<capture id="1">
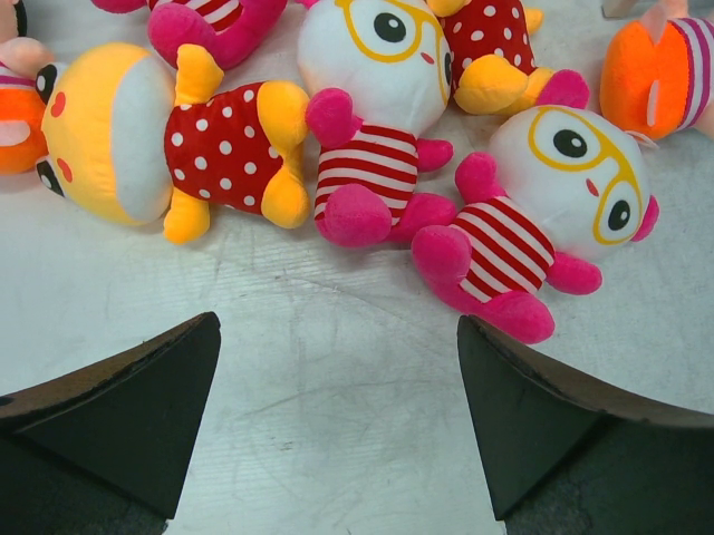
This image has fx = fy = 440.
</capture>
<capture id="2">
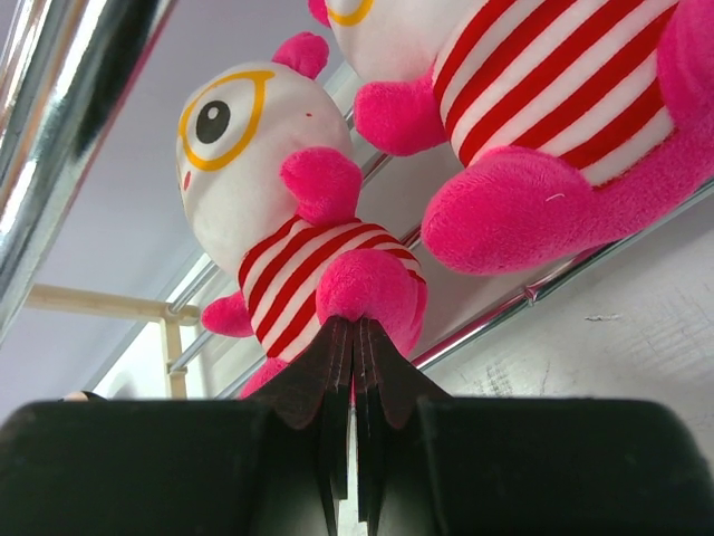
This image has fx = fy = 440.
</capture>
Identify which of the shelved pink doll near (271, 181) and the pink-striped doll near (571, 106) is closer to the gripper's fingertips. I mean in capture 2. shelved pink doll
